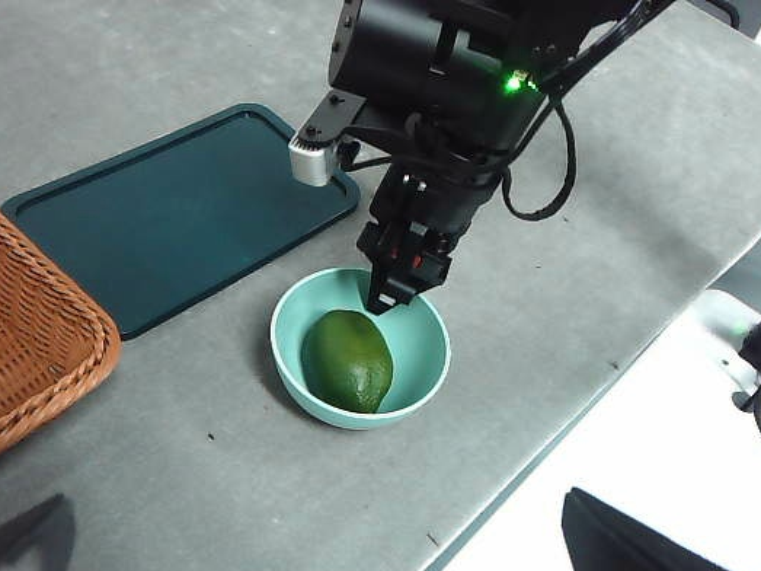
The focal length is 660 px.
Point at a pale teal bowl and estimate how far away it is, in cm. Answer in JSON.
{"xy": [415, 334], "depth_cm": 47.8}
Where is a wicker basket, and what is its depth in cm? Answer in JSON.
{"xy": [13, 343], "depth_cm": 44.8}
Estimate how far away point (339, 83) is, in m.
0.350
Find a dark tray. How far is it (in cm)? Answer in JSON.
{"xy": [166, 222], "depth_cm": 54.1}
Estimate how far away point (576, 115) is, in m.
0.712
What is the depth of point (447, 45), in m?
0.320
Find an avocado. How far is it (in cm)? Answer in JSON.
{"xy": [347, 360], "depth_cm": 44.3}
